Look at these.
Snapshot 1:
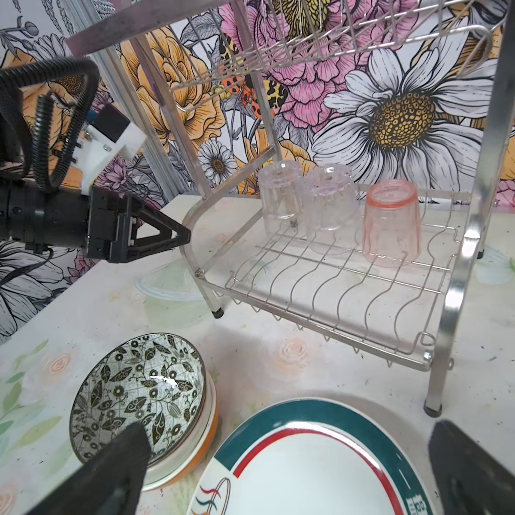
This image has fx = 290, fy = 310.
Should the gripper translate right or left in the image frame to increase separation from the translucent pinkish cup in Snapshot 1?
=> Left
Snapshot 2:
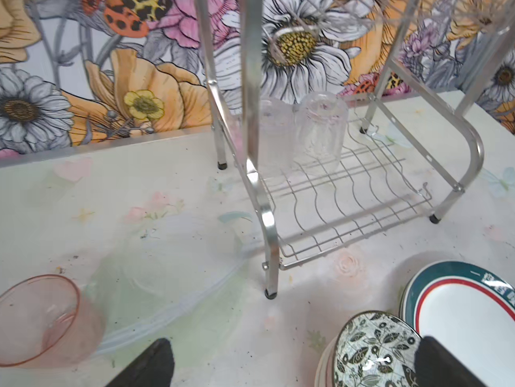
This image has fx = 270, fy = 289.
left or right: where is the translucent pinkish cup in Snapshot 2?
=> Left
